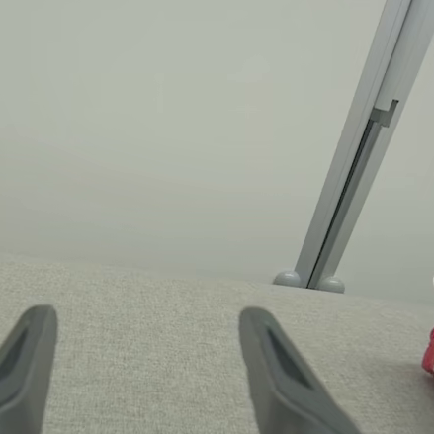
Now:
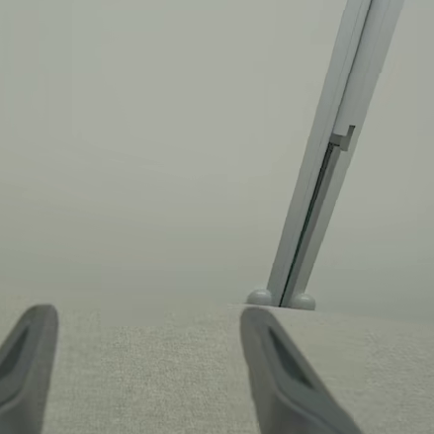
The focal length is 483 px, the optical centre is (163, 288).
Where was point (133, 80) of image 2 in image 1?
[166, 45]
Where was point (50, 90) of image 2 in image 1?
[78, 54]
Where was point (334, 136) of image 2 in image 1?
[375, 111]
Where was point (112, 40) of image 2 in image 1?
[145, 0]
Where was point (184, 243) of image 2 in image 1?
[211, 220]
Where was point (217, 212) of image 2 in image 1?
[247, 187]
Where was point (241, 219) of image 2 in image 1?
[272, 196]
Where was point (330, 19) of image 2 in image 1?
out of view
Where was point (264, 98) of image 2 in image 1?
[303, 67]
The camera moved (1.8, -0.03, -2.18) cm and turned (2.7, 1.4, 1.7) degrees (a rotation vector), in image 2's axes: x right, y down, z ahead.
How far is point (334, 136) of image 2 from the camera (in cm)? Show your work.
Same point in image 1: (375, 111)
Lens distortion: small
With the camera's turn undone = (375, 111) rotated by (-2.7, -1.4, -1.7) degrees = (353, 132)
Parallax in x = 353 - 334 = 19 px
Pixels from centre = 353 - 163 = 190 px
Depth = (focal length * move right - pixels from centre * move ahead) / parallax = (483 * 1.8 - 190 * (-2.18)) / 19 = (869.4 - (-414.2)) / 19 = 1283.6 / 19 = 67.6 cm
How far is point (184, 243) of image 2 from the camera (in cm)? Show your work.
Same point in image 1: (211, 220)
Lens distortion: small
With the camera's turn undone = (211, 220) rotated by (-2.7, -1.4, -1.7) degrees = (197, 242)
Parallax in x = 197 - 184 = 13 px
Pixels from centre = 197 - 163 = 34 px
Depth = (focal length * move right - pixels from centre * move ahead) / parallax = (483 * 1.8 - 34 * (-2.18)) / 13 = (869.4 - (-74.12)) / 13 = 943.52 / 13 = 72.6 cm
